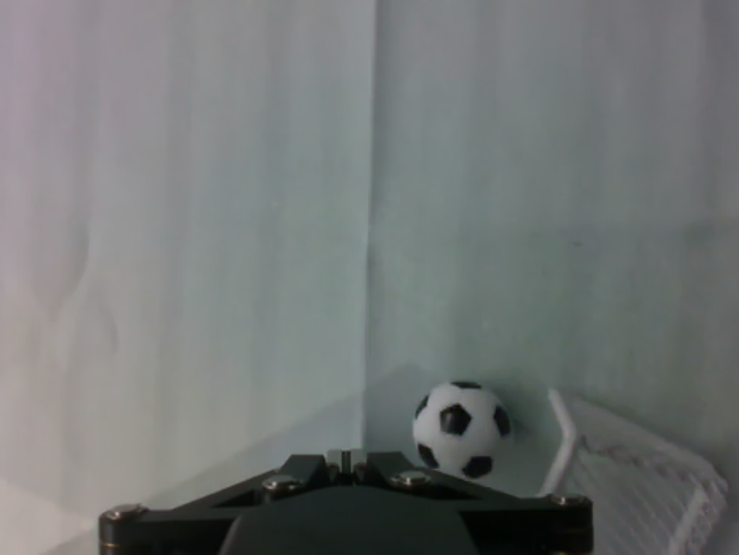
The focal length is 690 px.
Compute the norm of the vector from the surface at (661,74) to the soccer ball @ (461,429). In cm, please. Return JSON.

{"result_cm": 14.2}

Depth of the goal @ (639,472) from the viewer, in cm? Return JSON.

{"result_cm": 24.9}

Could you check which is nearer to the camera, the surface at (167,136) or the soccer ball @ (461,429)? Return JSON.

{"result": "soccer ball @ (461,429)"}

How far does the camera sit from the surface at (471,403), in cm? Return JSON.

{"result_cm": 23.8}

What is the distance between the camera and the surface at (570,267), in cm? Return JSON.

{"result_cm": 25.4}

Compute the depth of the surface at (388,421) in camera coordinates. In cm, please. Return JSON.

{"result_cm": 26.6}

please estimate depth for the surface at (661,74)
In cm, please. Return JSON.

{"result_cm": 24.7}

